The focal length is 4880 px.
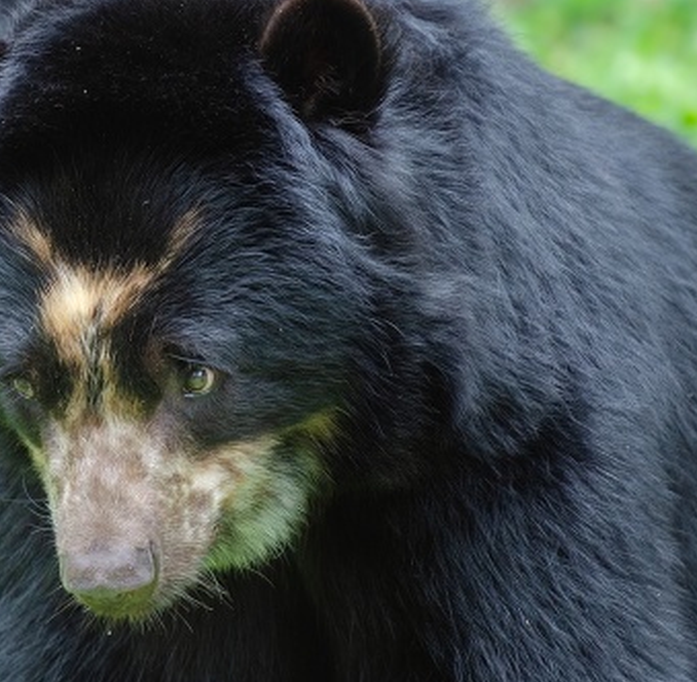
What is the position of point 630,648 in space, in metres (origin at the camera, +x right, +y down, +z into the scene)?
(0.47, 0.52, 8.22)

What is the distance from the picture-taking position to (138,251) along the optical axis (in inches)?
302

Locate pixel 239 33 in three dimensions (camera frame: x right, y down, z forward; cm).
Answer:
(-17, -49, 771)

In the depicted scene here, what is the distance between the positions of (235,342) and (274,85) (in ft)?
1.34

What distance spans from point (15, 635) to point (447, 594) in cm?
87

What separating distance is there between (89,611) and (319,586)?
0.44 meters

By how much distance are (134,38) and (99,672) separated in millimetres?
1292

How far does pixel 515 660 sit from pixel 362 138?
3.05 feet

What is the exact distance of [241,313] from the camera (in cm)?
770

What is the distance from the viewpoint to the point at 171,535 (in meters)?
7.78

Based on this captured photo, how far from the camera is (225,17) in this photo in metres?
7.74

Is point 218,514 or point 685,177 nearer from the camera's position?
point 218,514

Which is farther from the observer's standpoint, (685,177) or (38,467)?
(685,177)

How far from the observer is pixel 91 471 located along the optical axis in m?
7.69

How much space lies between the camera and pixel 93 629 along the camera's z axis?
840 cm

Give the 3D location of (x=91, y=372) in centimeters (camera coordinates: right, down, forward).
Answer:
(-41, 5, 770)

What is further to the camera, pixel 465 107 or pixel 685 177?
pixel 685 177

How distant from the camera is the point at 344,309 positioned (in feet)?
25.5

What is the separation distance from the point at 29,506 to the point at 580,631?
99 cm

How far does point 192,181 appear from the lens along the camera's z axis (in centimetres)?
770

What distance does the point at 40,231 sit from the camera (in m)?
7.76
